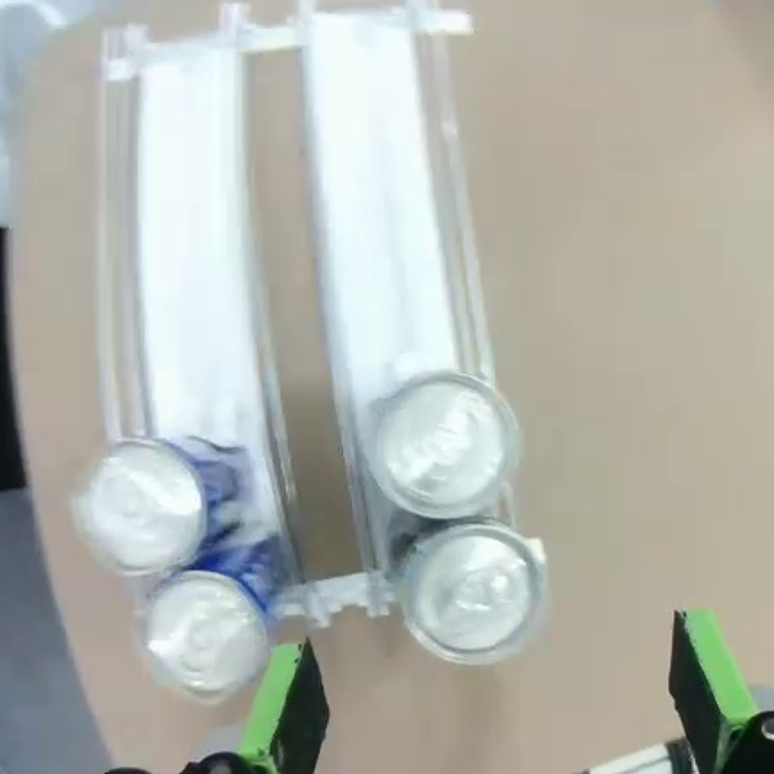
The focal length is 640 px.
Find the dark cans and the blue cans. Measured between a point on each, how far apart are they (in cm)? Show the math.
Dark cans: pixel (445, 445), depth ≈ 22.7 cm
Blue cans: pixel (147, 510), depth ≈ 21.7 cm
Difference across the image ≈ 11.3 cm
Depth difference = 22.7 - 21.7 = 1.0 cm
Straight-line distance = √(difference across the image² + depth difference²) = √(11.3² + 1.0²) = 11.3 cm
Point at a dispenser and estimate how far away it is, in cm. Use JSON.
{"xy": [190, 269], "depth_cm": 34.6}
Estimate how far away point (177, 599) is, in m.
0.22
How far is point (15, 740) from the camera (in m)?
1.13
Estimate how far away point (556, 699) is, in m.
0.40
